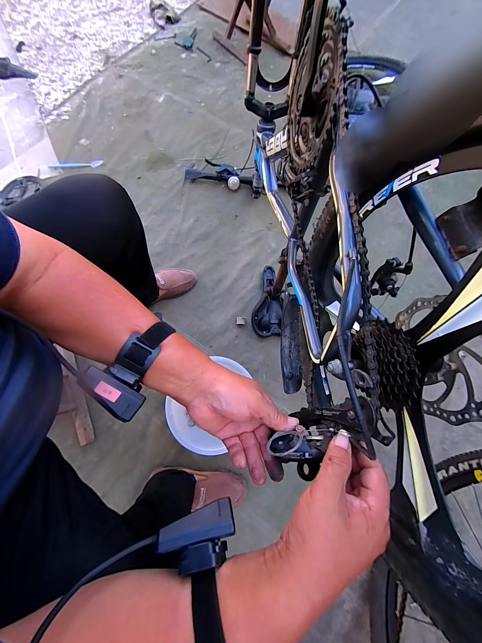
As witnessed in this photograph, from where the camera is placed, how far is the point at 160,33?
4.283 feet

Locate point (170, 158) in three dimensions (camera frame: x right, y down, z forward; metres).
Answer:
(-0.304, -0.701, 1.043)

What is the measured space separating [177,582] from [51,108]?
1750mm

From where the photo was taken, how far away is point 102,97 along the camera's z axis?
1140mm

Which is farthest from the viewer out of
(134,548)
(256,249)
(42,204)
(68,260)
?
(256,249)

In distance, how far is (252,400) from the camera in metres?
0.276

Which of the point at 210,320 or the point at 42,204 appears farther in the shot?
the point at 210,320

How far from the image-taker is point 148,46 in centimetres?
127.9

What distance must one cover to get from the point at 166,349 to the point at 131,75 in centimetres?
164.6

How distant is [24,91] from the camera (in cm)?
115.7

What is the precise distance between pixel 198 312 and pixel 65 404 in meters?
0.456

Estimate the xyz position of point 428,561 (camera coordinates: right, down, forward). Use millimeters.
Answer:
(209, 268, 271)

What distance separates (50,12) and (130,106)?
1.027 metres

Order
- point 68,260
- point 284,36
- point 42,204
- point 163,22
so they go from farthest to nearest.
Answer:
point 163,22, point 284,36, point 42,204, point 68,260

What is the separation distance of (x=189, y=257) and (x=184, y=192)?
0.962ft

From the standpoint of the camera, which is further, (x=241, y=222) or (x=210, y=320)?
(x=241, y=222)

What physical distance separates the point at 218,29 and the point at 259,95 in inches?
40.68

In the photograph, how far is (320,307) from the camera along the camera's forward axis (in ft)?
1.565

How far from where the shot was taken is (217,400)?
0.276m

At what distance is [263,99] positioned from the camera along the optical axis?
0.704 m

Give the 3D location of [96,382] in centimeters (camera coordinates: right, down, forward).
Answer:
(-15.1, 6.4, 25.3)

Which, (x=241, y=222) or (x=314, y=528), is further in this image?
(x=241, y=222)

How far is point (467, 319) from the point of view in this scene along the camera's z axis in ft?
0.710
